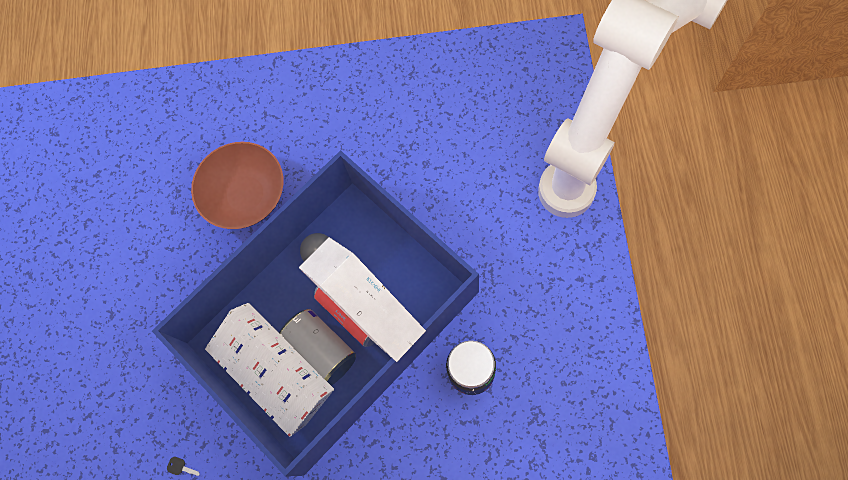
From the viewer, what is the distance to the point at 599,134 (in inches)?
40.11

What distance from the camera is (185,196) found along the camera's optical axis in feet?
4.233

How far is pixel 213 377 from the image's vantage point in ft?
3.765

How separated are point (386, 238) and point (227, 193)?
11.67 inches

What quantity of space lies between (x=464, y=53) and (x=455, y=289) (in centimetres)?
44.5

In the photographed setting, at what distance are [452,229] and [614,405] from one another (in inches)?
15.15

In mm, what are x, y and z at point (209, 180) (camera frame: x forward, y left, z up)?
(1273, 375, 104)

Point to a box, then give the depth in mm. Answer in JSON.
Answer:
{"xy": [362, 298], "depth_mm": 996}

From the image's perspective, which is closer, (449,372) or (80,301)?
(449,372)

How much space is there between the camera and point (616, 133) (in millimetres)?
2143

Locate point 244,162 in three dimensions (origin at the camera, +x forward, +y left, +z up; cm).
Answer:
(128.6, 31.7, 13.7)

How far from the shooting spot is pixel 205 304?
1158 mm

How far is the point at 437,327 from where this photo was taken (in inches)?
44.55

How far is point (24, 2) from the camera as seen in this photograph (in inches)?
95.78

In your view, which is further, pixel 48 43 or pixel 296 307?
pixel 48 43

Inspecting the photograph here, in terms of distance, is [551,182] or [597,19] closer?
[551,182]

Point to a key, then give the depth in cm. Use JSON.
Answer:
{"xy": [179, 467], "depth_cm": 114.8}

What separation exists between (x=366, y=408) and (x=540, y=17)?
1553mm

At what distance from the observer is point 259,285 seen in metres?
1.228
